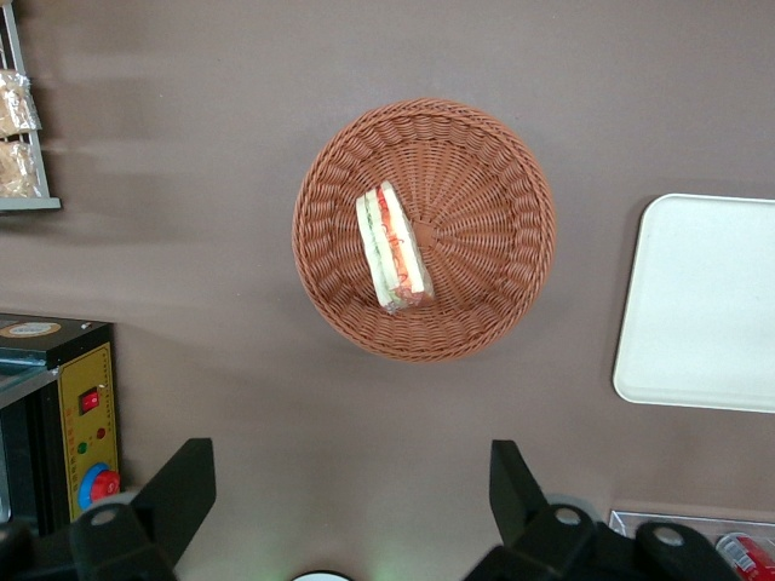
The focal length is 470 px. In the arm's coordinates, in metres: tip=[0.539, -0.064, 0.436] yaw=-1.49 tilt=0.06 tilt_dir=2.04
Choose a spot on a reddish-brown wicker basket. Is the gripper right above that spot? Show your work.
Reddish-brown wicker basket: at (472, 188)
Spot straight below the gripper: (394, 290)
Error right in the image: about 0.088 m
Error up in the image: about 0.103 m
Image right, in the arm's axes = (cos(yaw), sin(yaw)) = (cos(-1.49), sin(-1.49)) = (0.081, -0.997)
Image up, in the arm's axes = (-sin(yaw), cos(yaw)) = (0.997, 0.081)
Move = error right * image right + error up * image up = 0.088 * (0.081, -0.997) + 0.103 * (0.997, 0.081) = (0.110, -0.079) m
New position = tip + move = (0.539, -0.064) + (0.110, -0.079) = (0.649, -0.143) m
Distance to move = sqrt(0.110^2 + (-0.079)^2) = 0.135 m
Lined up (within 0.02 m)? 0.135 >= 0.02, so no
